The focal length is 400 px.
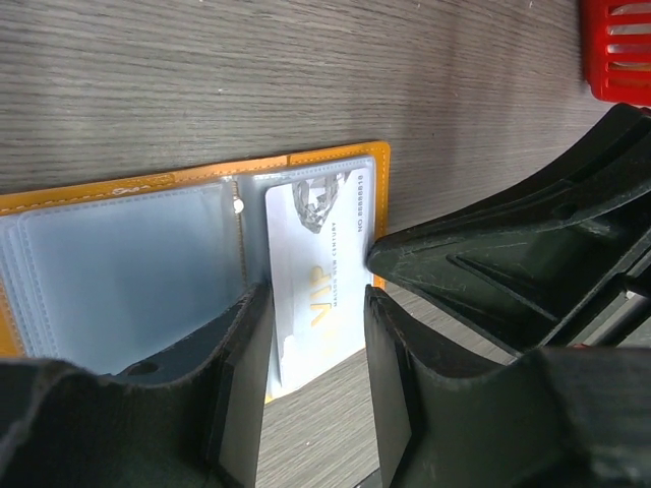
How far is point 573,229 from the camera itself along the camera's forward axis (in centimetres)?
14.6

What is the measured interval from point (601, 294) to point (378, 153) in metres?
0.106

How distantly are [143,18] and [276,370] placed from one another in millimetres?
134

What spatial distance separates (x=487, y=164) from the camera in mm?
257

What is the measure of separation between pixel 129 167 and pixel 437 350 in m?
0.098

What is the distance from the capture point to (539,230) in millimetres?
146

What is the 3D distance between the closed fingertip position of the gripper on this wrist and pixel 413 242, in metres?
0.049

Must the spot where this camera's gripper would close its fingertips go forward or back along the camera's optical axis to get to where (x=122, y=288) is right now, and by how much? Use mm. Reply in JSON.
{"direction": "back", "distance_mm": 26}

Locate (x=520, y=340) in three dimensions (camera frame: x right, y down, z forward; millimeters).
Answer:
(83, 40, 171)

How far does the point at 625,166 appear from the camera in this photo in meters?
0.137

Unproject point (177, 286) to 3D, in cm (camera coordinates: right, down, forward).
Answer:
(-5.1, 1.4, 13.5)

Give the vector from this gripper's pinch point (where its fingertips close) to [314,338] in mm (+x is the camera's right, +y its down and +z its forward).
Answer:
(-2, 23, 30)

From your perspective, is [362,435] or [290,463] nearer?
[290,463]

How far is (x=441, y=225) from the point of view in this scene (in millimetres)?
172

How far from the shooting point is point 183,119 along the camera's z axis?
0.123 m

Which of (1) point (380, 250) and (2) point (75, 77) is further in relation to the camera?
(1) point (380, 250)

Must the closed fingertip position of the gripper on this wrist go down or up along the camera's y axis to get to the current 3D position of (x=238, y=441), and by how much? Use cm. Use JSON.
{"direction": "down", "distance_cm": 2.3}

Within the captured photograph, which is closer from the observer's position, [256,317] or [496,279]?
[256,317]

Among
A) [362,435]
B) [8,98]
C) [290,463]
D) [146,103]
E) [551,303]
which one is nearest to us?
[8,98]

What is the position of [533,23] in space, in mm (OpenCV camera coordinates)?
(131, -141, 251)

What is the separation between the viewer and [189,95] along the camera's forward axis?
12.3 centimetres

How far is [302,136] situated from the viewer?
15.5cm

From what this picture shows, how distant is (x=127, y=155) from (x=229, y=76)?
0.136 feet

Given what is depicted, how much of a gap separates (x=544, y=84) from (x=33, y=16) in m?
0.301

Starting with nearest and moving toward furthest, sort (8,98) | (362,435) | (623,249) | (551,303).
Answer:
(8,98) < (623,249) < (551,303) < (362,435)

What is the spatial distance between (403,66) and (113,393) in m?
0.181

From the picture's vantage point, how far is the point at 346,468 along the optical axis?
23.5 centimetres
